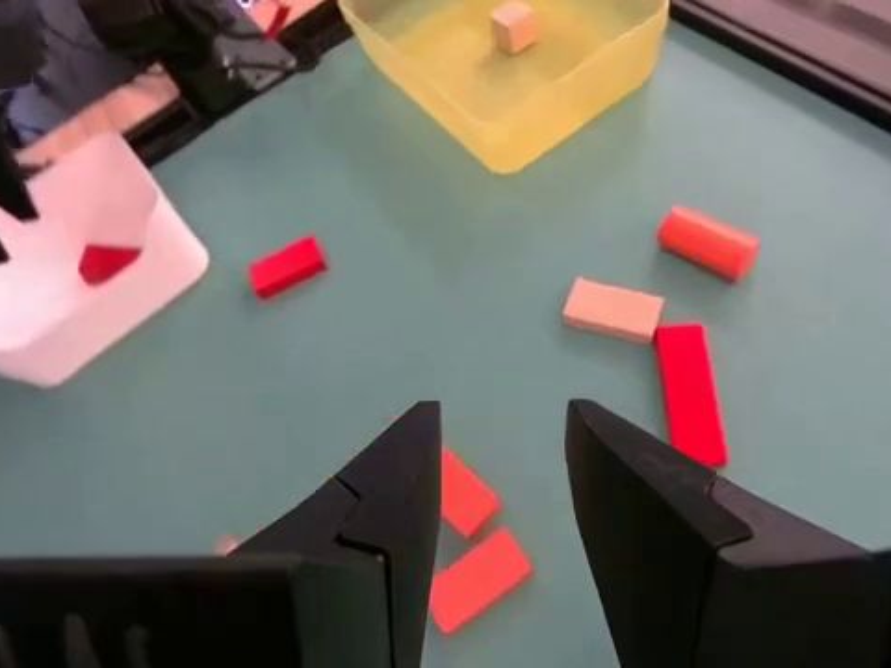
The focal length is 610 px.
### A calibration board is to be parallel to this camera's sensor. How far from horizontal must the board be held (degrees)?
~32°

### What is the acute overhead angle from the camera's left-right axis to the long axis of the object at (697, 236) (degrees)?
~41°

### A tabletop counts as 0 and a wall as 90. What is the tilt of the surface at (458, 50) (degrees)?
~1°

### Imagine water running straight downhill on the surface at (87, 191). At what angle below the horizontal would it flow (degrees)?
~78°

